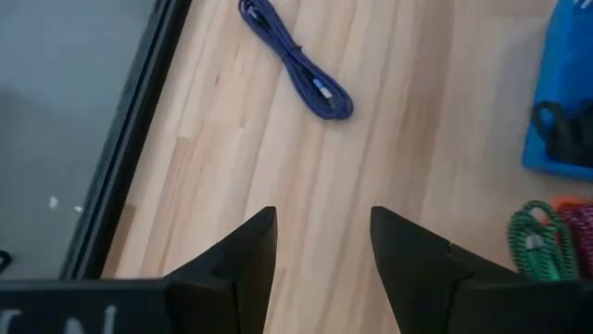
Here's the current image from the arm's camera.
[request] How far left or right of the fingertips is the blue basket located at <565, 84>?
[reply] My estimate is 0.140 meters right.
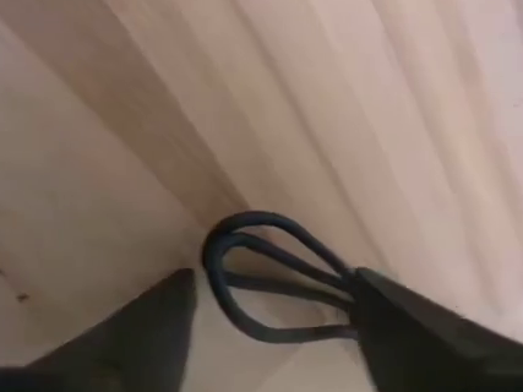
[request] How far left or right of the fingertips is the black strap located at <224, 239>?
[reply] My estimate is 0.014 meters left.
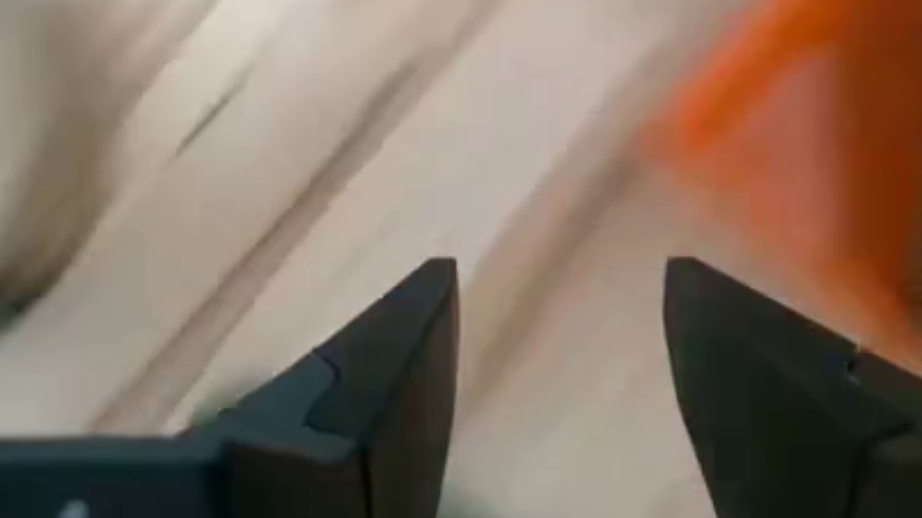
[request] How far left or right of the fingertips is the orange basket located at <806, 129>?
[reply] My estimate is 0.073 meters right.
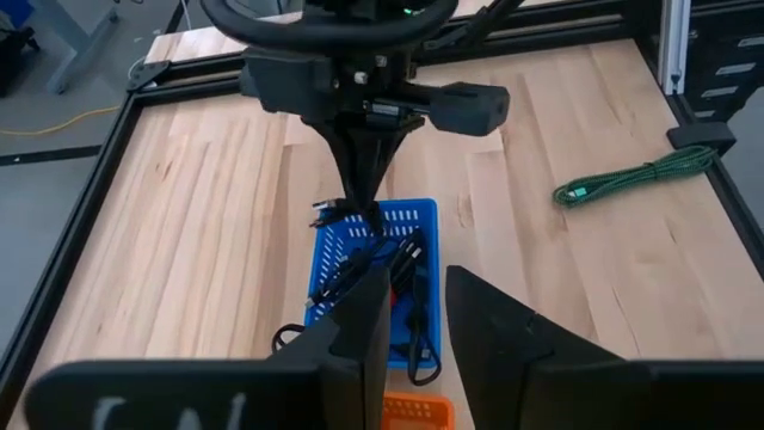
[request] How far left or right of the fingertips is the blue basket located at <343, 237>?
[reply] My estimate is 0.056 meters left.
